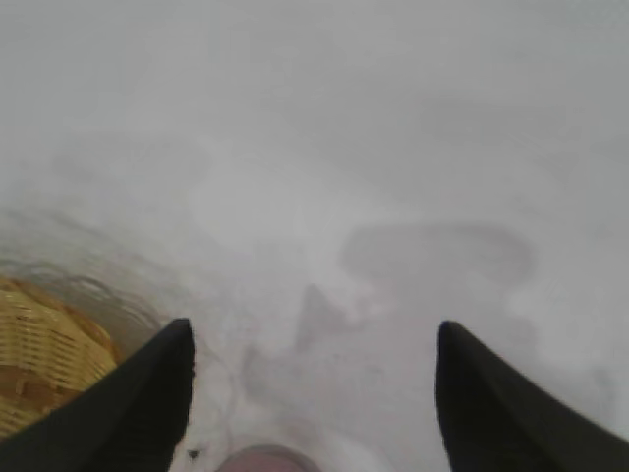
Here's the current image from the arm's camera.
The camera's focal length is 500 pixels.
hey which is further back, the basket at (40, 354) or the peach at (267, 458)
the basket
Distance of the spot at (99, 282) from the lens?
26.7 cm
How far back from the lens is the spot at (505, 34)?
24.4 cm
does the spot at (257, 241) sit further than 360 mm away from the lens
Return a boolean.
false
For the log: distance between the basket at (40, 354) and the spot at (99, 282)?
4.4 cm
